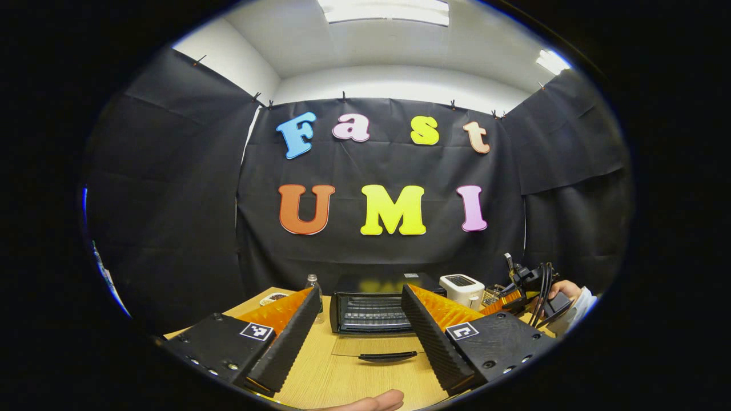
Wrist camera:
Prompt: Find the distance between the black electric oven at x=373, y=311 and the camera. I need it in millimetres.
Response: approx. 566 mm

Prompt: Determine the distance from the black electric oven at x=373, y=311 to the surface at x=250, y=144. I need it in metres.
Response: approx. 1.218 m

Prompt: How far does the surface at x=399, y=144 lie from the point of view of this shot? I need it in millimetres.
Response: approx. 1001 mm

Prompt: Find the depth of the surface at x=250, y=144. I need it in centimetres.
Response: approx. 92.3 cm

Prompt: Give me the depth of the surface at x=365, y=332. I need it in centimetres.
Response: approx. 44.9 cm

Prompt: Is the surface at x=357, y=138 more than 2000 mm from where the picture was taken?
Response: no

